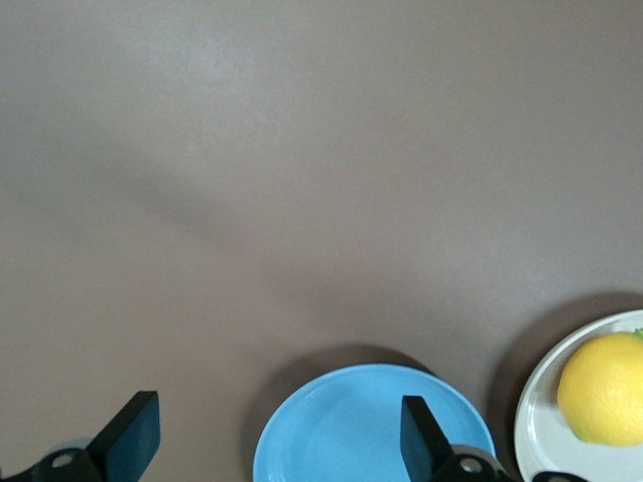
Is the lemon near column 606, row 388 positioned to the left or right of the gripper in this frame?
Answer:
right
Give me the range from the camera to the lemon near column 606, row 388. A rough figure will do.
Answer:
approximately 28 centimeters
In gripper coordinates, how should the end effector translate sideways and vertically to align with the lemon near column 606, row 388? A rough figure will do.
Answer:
right: 22 centimeters, down: 4 centimeters
